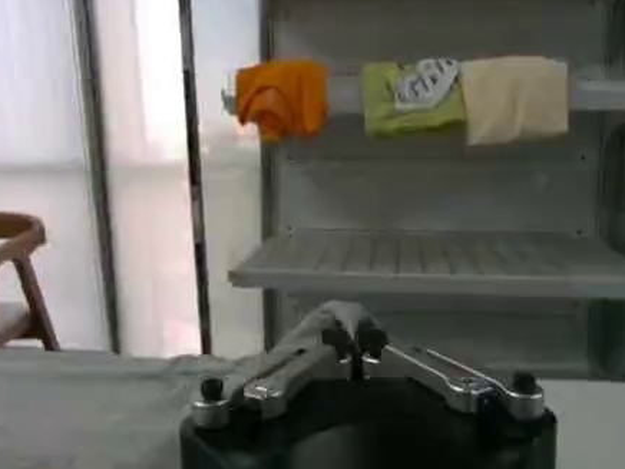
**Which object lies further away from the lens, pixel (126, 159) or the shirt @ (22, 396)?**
Pixel (126, 159).

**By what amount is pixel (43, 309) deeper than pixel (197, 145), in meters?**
0.65 metres.

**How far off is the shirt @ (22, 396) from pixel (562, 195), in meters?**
1.23 metres.

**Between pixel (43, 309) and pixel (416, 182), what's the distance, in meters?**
1.22 metres.

